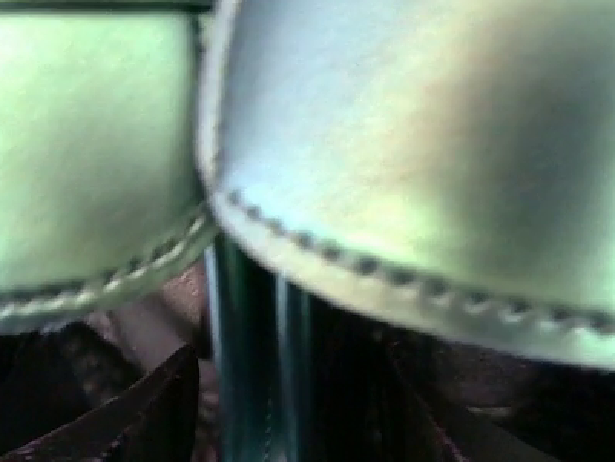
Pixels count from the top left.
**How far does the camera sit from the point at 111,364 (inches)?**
Close to 6.2 in.

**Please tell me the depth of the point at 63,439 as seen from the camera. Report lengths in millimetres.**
Somewhere near 84 mm.

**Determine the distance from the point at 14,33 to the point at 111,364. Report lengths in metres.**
The distance is about 0.105 m.

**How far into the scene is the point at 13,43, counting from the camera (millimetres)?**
About 74 mm from the camera.

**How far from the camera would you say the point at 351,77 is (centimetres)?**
Roughly 6.6 cm.

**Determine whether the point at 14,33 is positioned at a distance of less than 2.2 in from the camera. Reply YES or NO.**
NO

